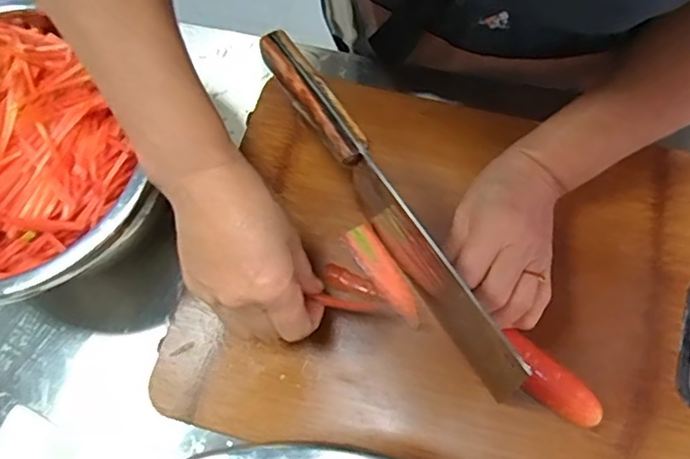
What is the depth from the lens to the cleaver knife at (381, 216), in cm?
40.0
